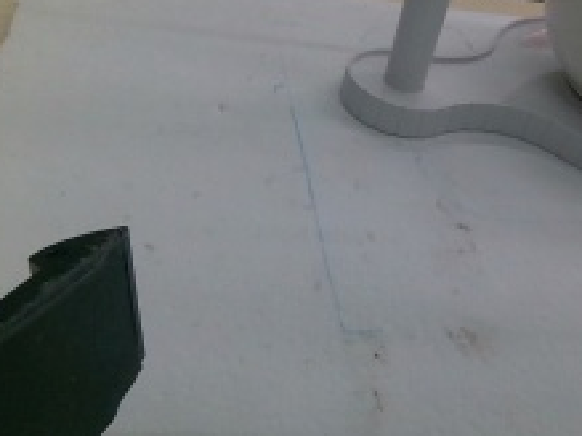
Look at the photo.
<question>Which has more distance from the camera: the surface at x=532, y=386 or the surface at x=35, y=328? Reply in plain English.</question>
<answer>Given the surface at x=35, y=328 and the surface at x=532, y=386, the farther one from the lens is the surface at x=532, y=386.</answer>
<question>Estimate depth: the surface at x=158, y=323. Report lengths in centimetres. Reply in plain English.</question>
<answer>The surface at x=158, y=323 lies at roughly 18.4cm from the camera.</answer>
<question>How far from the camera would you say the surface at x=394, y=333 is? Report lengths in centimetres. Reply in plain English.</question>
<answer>The surface at x=394, y=333 sits 19.0cm from the camera.</answer>
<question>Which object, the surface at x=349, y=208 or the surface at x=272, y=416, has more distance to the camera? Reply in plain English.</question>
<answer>Seen from the camera, of the surface at x=349, y=208 and the surface at x=272, y=416 the further one is the surface at x=349, y=208.</answer>
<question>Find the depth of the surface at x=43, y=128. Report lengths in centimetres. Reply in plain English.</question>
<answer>From the viewpoint of this photo, the surface at x=43, y=128 is 24.5cm away.</answer>
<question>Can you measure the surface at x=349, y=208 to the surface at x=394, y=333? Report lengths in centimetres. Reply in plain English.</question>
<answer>The direct distance between the surface at x=349, y=208 and the surface at x=394, y=333 works out to 6.1cm.</answer>
